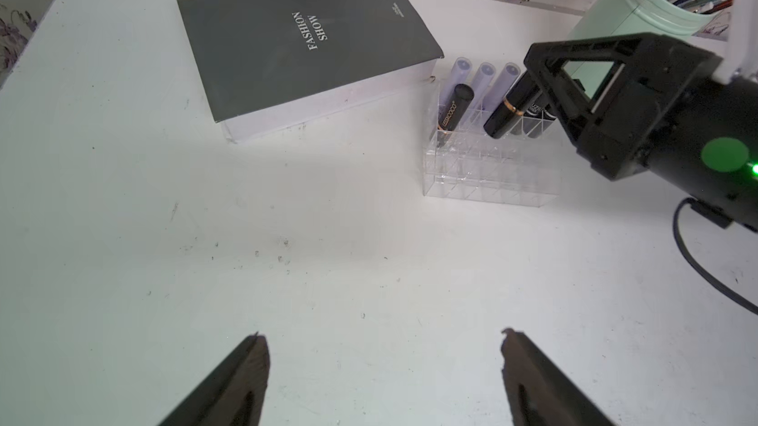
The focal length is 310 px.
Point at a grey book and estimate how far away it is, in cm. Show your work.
Position in the image: (303, 47)
Edge pixels: (199, 72), (414, 10)
Apparent size = sqrt((414 - 199)^2 + (72 - 10)^2) = 224 px
Actual size ≈ 26.7 cm
Distance = focal length * actual size / apparent size = 310 * 26.7 / 224 = 37.0 cm
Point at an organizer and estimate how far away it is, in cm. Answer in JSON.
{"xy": [479, 168], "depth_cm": 36.9}
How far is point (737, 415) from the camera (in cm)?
30.7
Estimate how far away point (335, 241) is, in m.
0.31
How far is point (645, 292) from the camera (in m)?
0.34
